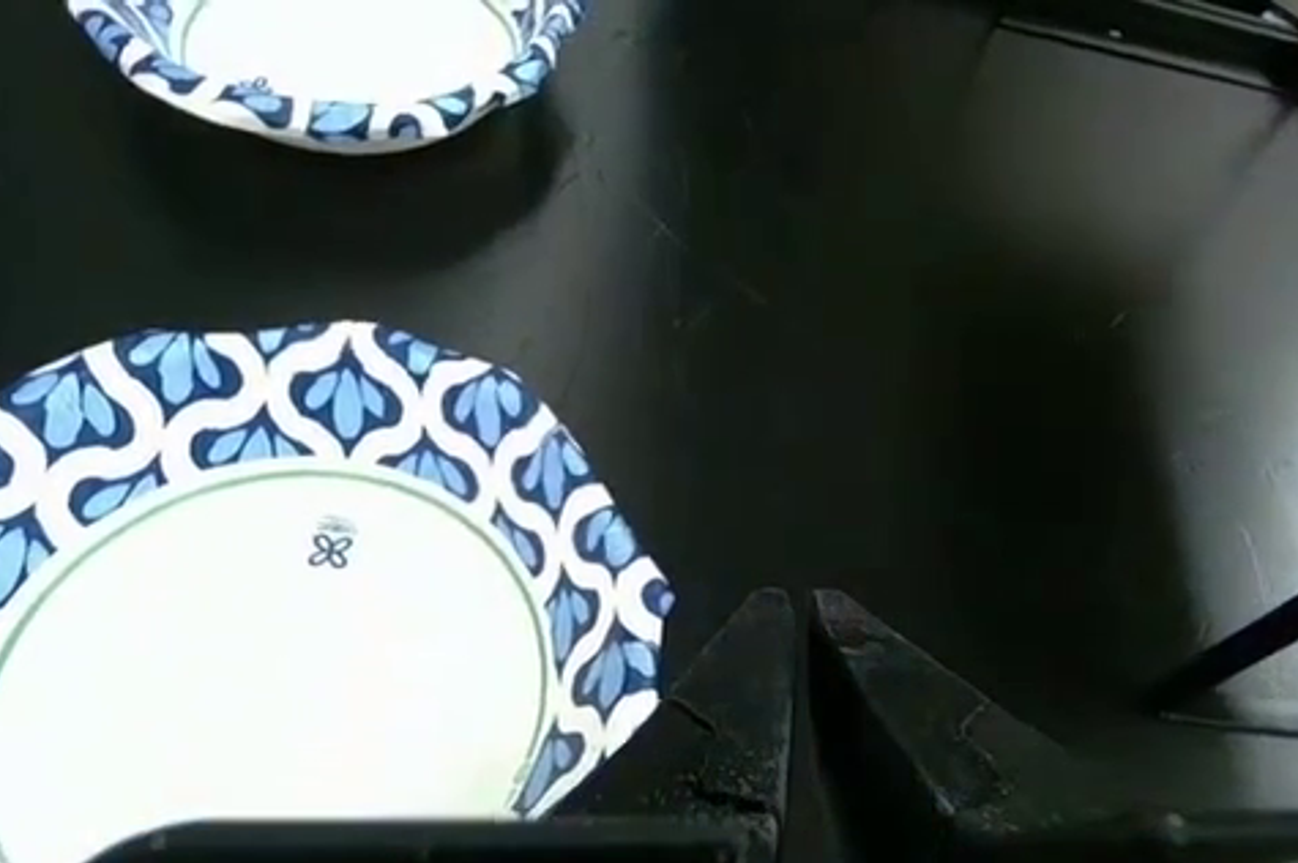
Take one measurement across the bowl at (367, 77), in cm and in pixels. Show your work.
Actual span ≈ 13.0 cm
Opposite edges: (129, 76), (545, 76)
Apparent span = 545 - 129 = 416 px
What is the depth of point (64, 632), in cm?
21.4
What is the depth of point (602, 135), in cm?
37.2
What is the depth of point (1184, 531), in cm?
32.0
